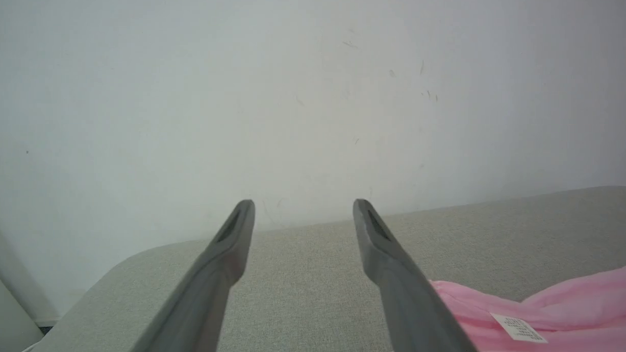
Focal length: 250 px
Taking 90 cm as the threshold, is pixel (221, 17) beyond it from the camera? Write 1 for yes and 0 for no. 0
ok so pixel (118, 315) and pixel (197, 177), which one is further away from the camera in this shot Pixel (197, 177)
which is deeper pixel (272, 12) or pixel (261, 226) Pixel (261, 226)
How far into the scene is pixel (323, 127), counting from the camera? Approx. 56.9 cm
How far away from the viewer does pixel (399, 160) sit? Approx. 59.9 cm
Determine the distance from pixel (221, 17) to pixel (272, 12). Approx. 10.2 cm
